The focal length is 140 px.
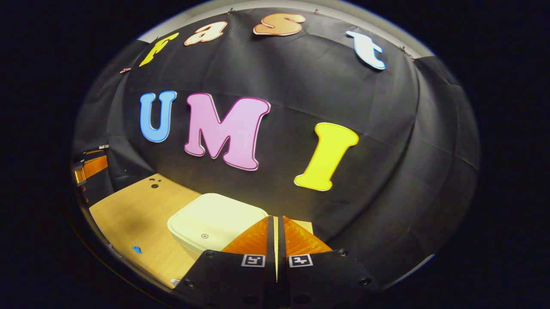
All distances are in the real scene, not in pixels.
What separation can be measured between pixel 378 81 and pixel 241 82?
0.523m

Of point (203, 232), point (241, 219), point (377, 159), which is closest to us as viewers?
point (203, 232)

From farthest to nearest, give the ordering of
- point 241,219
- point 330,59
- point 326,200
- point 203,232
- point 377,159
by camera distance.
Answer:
point 326,200, point 377,159, point 330,59, point 241,219, point 203,232

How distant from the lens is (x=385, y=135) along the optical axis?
0.411 m

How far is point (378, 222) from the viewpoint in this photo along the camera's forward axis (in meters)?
0.444

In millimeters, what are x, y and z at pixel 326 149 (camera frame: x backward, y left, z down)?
(-478, -185, -36)

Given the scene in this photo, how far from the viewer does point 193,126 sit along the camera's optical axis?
1.633ft

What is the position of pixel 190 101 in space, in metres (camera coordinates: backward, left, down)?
(-0.451, 0.352, -0.268)

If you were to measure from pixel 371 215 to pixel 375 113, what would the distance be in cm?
52.3

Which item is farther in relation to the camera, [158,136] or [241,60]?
[158,136]

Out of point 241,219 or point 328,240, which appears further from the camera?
point 328,240

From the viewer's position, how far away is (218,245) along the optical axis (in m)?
0.182

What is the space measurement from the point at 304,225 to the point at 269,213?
0.702 feet

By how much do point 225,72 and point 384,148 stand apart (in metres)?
0.713

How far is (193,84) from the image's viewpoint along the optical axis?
42.3cm

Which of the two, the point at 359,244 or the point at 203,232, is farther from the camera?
the point at 359,244

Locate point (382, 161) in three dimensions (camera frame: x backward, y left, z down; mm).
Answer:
(-454, -446, 14)

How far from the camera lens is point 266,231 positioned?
0.106 metres

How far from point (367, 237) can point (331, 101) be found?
72.4 centimetres

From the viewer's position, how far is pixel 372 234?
44.9cm

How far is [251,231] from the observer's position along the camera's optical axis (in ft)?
0.344

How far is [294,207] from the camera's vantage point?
640 millimetres

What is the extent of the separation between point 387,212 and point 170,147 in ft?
3.588
